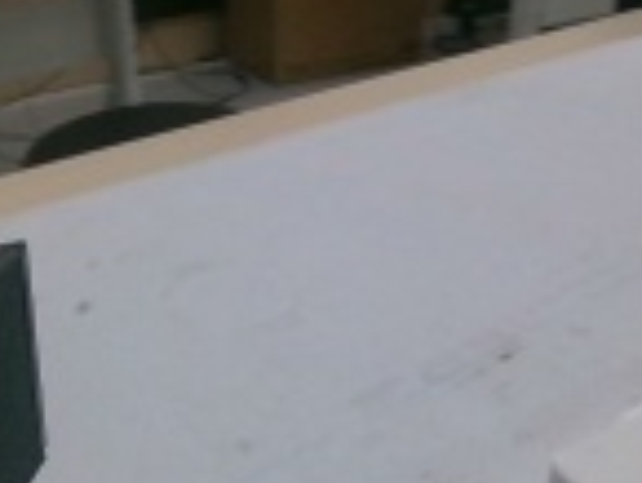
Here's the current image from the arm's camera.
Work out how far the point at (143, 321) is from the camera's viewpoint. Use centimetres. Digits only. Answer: 33.9
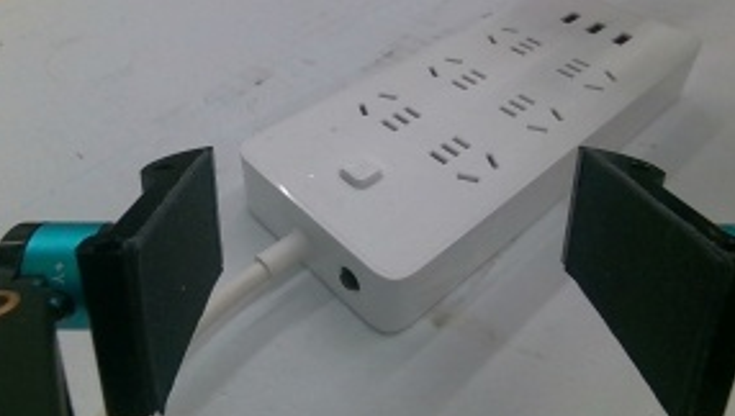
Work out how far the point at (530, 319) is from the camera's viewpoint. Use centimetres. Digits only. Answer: 19.5
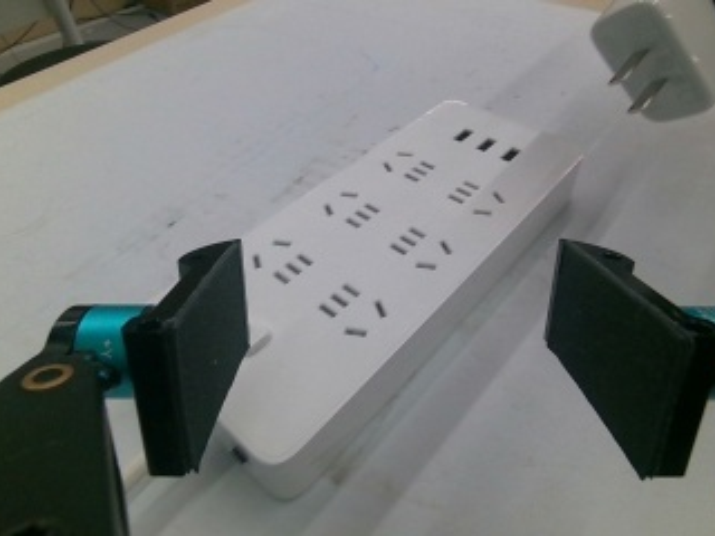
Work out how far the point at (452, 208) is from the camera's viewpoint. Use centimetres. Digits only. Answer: 21.8
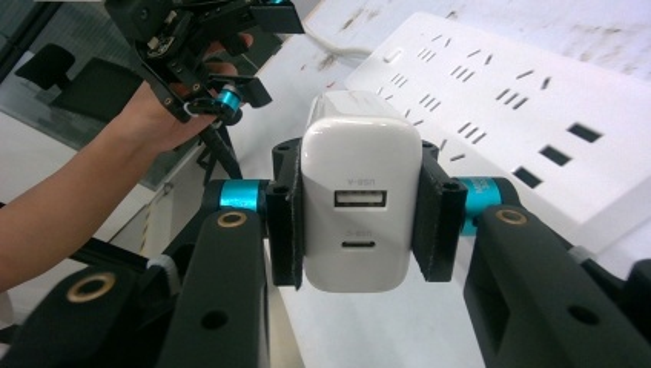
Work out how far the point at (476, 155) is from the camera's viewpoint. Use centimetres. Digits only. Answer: 16.3
